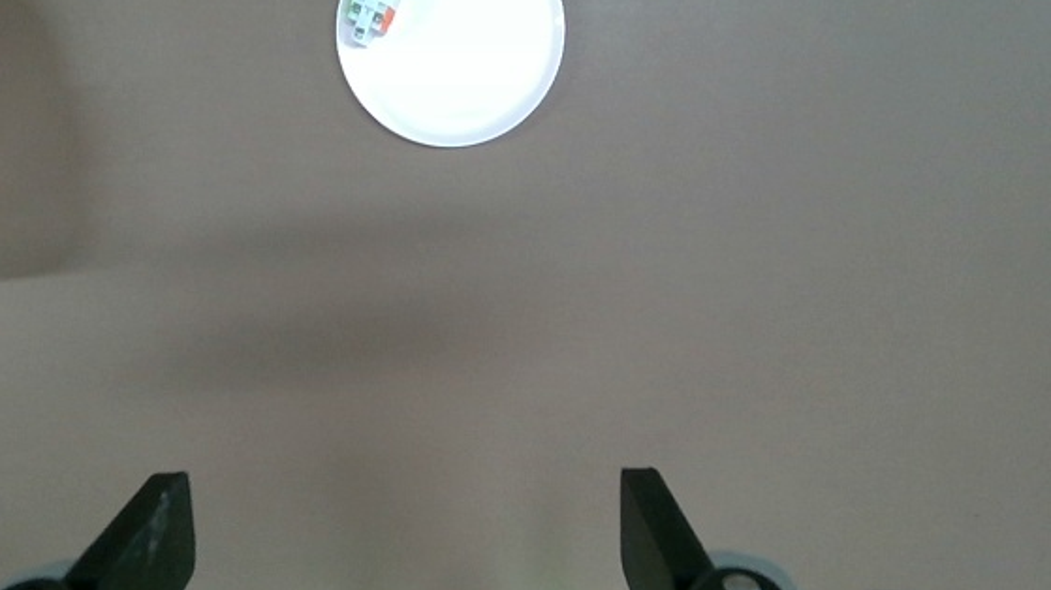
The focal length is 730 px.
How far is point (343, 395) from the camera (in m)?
0.657
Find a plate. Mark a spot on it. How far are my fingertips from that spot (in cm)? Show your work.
Where the fingertips would meet: at (405, 483), depth ~ 16.4 cm
Plate: at (469, 57), depth ~ 60.1 cm
Forward = object depth - fingertip depth = 60.1 - 16.4 = 43.7 cm
Right of the fingertips ~ 2.3 cm
Down from the fingertips ~ -19.3 cm
Total distance = sqrt(forward**2 + right**2 + down**2) = sqrt(43.7**2 + 2.3**2 + (-19.3)**2) = 47.8 cm
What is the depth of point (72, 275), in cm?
64.7
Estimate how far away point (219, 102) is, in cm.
61.7
